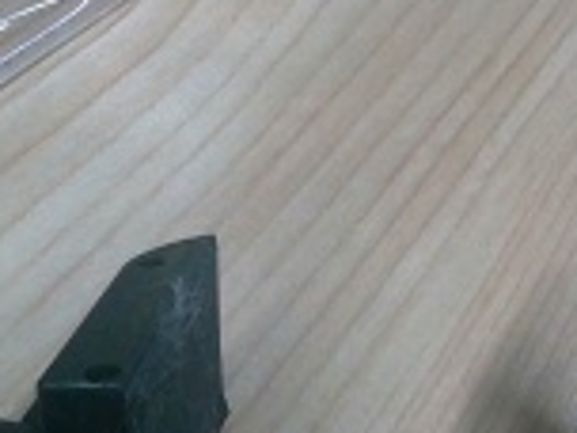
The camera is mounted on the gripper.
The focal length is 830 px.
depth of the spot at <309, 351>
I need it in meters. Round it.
0.11 meters.

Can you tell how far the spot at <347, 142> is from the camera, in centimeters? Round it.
13 centimeters.

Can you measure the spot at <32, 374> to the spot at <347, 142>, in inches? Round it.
2 inches.

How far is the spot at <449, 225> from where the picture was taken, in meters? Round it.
0.13 meters.

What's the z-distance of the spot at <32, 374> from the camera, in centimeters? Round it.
11 centimeters.

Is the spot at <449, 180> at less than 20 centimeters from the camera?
Yes.

